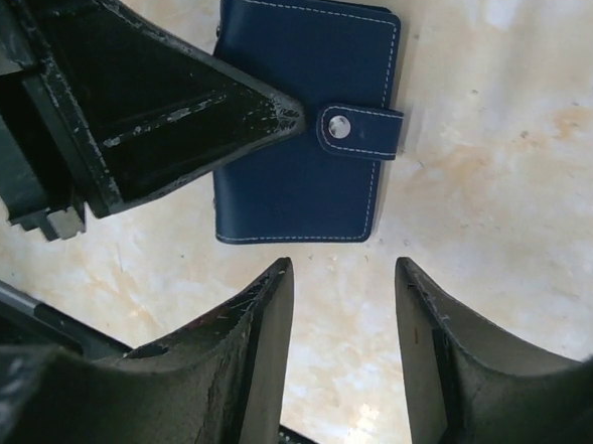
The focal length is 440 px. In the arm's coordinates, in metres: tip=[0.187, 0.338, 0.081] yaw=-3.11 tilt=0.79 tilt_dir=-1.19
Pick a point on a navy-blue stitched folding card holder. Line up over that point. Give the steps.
Navy-blue stitched folding card holder: pixel (315, 45)
Spot straight below the gripper: (392, 229)
Offset right in the picture ≈ -0.023 m
Offset up in the picture ≈ 0.081 m
Picture right, in the arm's axes = (cos(yaw), sin(yaw)) = (cos(-3.11), sin(-3.11)) = (-1.000, -0.032)
Picture up, in the arm's axes = (-sin(yaw), cos(yaw)) = (0.032, -1.000)
Move = offset right × picture right + offset up × picture up = -0.023 × (-1.000, -0.032) + 0.081 × (0.032, -1.000) = (0.026, -0.080) m
Goal = tip + move = (0.187, 0.338) + (0.026, -0.080) = (0.213, 0.258) m
Distance to move = √(0.026² + (-0.080)²) = 0.084 m
Already lined up (within 0.02 m)? 0.084 ≥ 0.02, so no
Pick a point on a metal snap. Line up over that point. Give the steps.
Metal snap: pixel (338, 124)
Spot straight below the gripper: (392, 229)
Offset right in the picture ≈ -0.017 m
Offset up in the picture ≈ 0.050 m
Picture right, in the arm's axes = (cos(yaw), sin(yaw)) = (cos(-3.11), sin(-3.11)) = (-1.000, -0.032)
Picture up, in the arm's axes = (-sin(yaw), cos(yaw)) = (0.032, -1.000)
Move = offset right × picture right + offset up × picture up = -0.017 × (-1.000, -0.032) + 0.050 × (0.032, -1.000) = (0.019, -0.049) m
Goal = tip + move = (0.187, 0.338) + (0.019, -0.049) = (0.206, 0.289) m
Distance to move = √(0.019² + (-0.049)²) = 0.053 m
Already lined up (within 0.02 m)? 0.053 ≥ 0.02, so no
